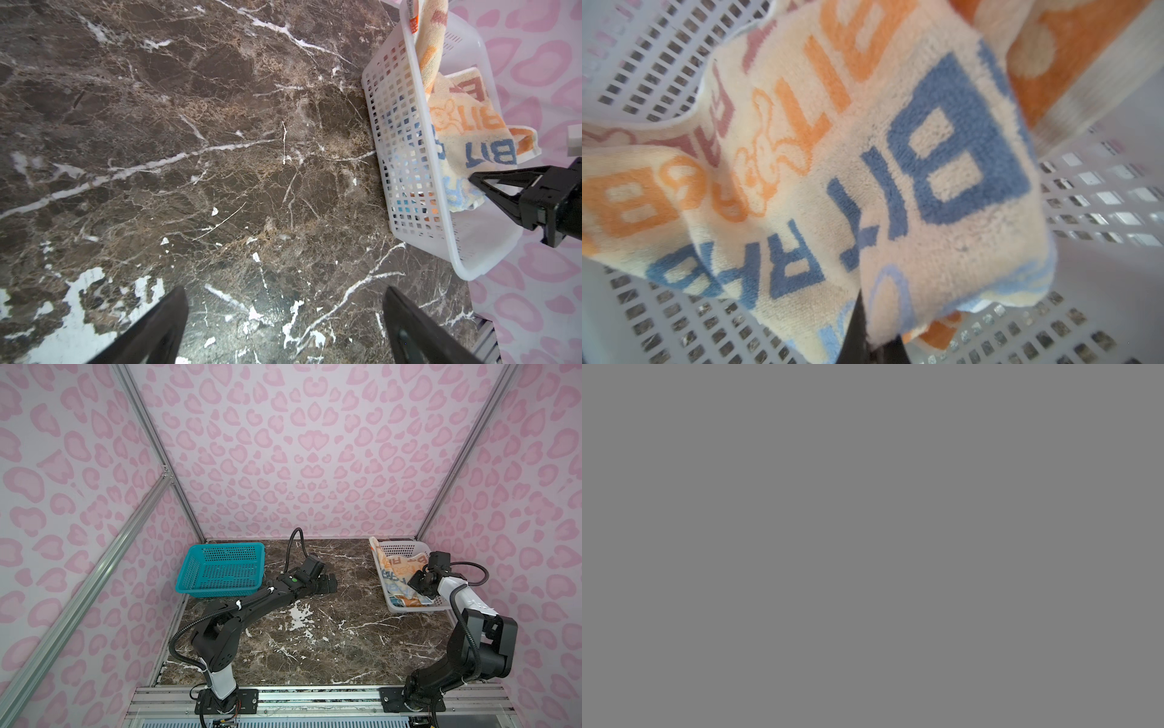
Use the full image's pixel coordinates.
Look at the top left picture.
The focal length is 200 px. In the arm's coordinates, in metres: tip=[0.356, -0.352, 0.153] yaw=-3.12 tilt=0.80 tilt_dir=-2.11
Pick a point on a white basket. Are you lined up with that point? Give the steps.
White basket: pixel (397, 158)
Where the gripper would land if lowered straight down: (217, 257)
Error right in the image ≈ 0.244 m
Error up in the image ≈ 0.121 m
Image right, in the arm's axes = (cos(yaw), sin(yaw)) = (cos(-3.12), sin(-3.12)) = (-1.000, -0.022)
Image up, in the arm's axes = (-sin(yaw), cos(yaw)) = (0.022, -1.000)
Move = error right × image right + error up × image up = 0.244 × (-1.000, -0.022) + 0.121 × (0.022, -1.000) = (-0.241, -0.126) m
Target = tip + move = (0.356, -0.352) + (-0.241, -0.126) = (0.115, -0.478) m
Length of the move = √((-0.241)² + (-0.126)²) = 0.272 m
Lined up (within 0.02 m)? 0.272 ≥ 0.02, so no
